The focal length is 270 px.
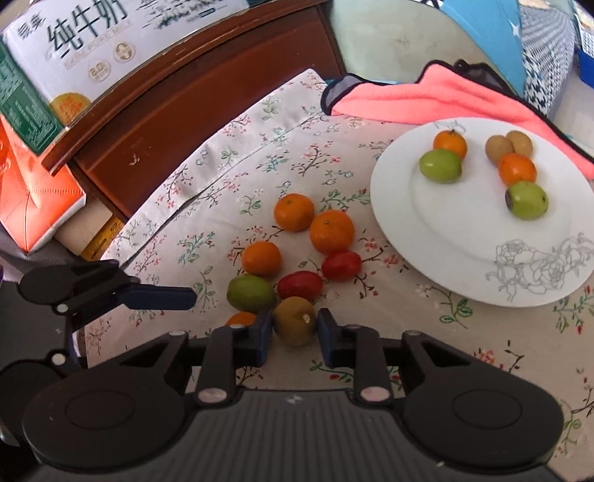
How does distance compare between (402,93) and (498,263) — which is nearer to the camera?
(498,263)

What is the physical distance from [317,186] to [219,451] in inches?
9.31

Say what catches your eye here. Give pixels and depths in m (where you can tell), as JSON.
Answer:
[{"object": "dark wooden headboard", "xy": [208, 85], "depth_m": 0.314}, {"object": "green fruit", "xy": [250, 292], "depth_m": 0.183}, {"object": "white plate", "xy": [463, 259], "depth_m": 0.151}, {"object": "orange box", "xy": [33, 193]}, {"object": "milk carton box", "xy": [85, 40]}, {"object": "brown kiwi", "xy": [294, 320], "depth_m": 0.135}]

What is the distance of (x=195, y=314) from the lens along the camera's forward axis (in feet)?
0.720

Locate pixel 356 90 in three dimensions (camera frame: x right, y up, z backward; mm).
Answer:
(75, 186, -280)

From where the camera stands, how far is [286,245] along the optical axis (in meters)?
0.225

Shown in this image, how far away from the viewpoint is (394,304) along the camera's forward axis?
162 millimetres

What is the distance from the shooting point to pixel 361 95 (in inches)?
11.10

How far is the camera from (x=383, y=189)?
0.674 ft

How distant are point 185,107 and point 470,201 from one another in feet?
1.136

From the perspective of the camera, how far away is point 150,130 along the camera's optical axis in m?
0.303

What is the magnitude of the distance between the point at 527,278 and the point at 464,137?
0.516 ft

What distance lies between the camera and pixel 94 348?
0.243 m

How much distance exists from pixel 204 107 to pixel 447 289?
35.6 centimetres

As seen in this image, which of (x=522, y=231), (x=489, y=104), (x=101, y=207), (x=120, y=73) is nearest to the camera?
(x=522, y=231)

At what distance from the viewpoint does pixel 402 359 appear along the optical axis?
8.5 centimetres

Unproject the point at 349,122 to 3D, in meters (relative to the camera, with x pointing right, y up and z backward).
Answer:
(0.070, 0.156, -0.309)

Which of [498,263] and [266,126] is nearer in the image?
[498,263]
